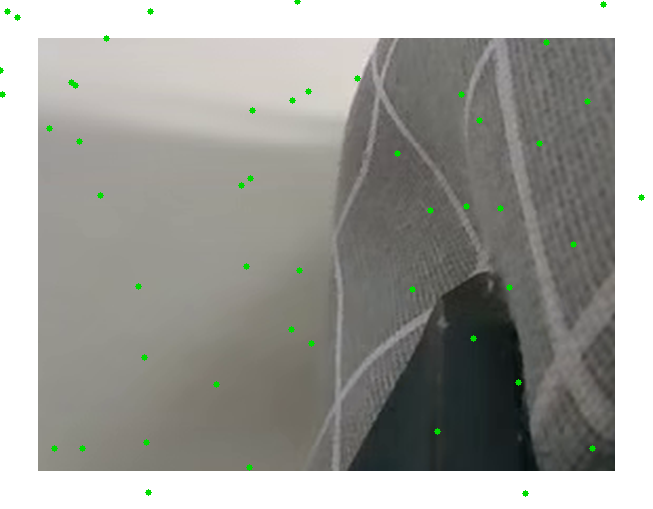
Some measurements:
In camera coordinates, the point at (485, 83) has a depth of 90 mm.
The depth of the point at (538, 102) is 75 mm.
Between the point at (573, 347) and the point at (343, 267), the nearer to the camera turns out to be the point at (573, 347).
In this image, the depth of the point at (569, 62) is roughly 72 mm.
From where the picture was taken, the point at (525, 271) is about 70 mm away.
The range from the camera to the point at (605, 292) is 59 mm.
